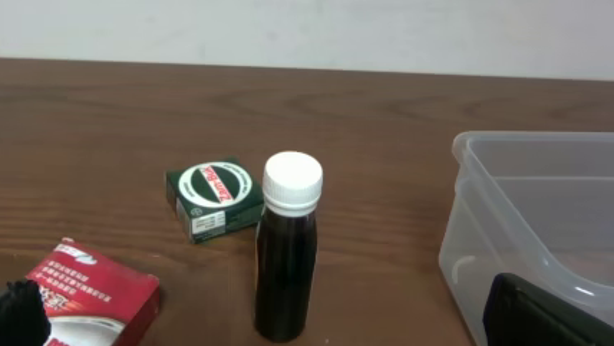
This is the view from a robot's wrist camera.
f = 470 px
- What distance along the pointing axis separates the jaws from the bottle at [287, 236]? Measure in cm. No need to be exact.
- Still 12 cm.
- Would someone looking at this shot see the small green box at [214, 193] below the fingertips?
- No.
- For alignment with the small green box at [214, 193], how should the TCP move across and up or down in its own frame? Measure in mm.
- Move 30 mm left and 120 mm down.
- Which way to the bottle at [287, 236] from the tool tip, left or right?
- Right, as far as I can tell.
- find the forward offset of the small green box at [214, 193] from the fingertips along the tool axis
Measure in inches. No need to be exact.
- 9 in more.
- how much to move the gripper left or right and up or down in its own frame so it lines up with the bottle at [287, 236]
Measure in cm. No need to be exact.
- Move 2 cm right and 8 cm down.
